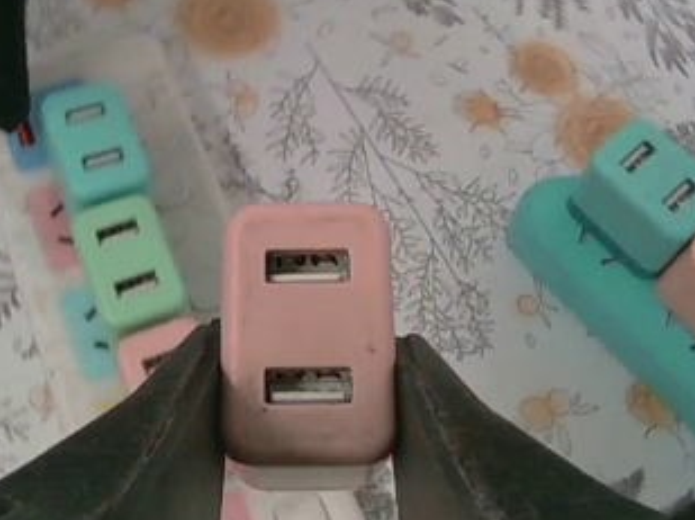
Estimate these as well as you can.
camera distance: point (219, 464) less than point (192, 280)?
Yes.
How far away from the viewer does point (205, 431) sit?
0.098 m.
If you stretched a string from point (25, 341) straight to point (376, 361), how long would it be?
0.226 m.
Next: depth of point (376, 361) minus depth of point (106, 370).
-0.157 m.
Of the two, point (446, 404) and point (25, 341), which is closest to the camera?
Point (446, 404).
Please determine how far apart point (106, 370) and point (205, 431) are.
0.201 m.
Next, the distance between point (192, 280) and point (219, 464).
0.201 m.
